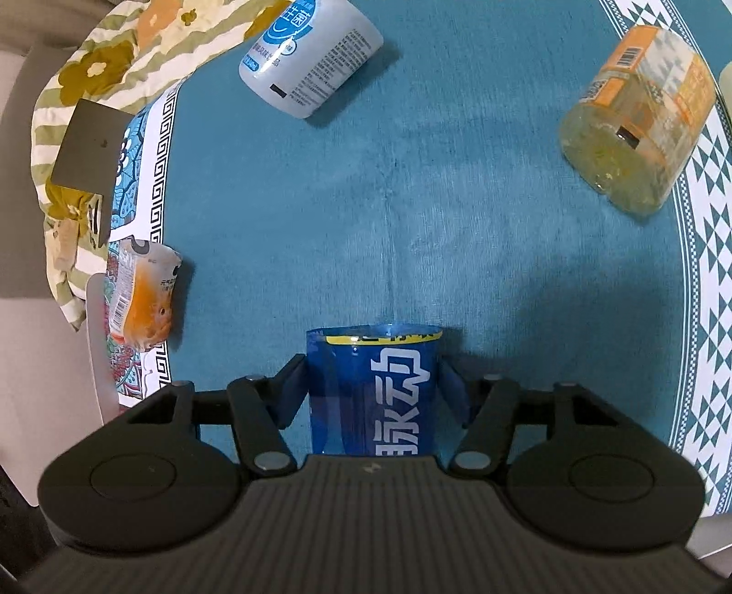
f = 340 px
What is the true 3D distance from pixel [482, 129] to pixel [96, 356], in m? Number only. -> 0.444
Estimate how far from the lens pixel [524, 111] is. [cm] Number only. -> 15.0
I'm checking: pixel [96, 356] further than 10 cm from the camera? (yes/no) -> Yes
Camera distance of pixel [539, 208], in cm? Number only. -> 14.8
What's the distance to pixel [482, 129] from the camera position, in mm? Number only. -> 159
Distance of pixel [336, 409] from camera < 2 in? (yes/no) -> No
